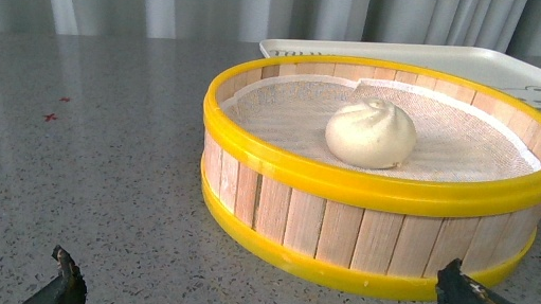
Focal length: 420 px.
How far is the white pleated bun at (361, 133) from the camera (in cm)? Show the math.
True size ≈ 5.7 cm
Opposite edges: (325, 133), (416, 133)
Size in pixels = 416 − 325 = 91 px
Distance = focal length × true size / size in pixels = 420 × 5.7 / 91 = 26.3 cm
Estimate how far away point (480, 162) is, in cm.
28.9
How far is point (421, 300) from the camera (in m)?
0.21
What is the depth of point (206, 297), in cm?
21.1
